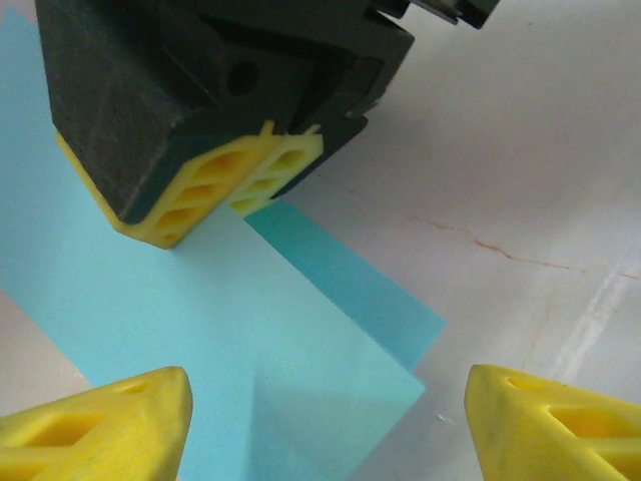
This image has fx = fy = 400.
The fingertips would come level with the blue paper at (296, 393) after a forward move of 16 mm.
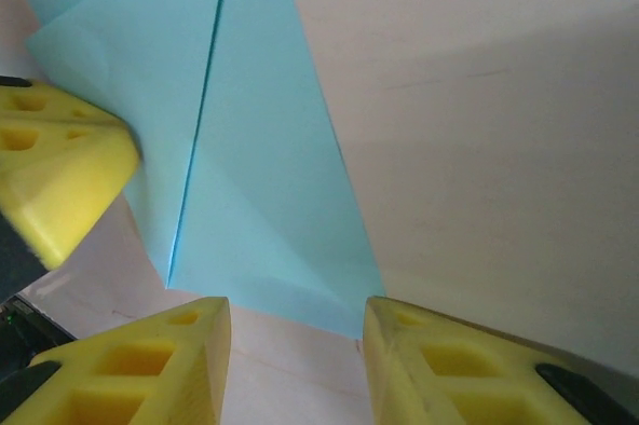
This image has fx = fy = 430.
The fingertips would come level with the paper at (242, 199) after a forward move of 22 mm.
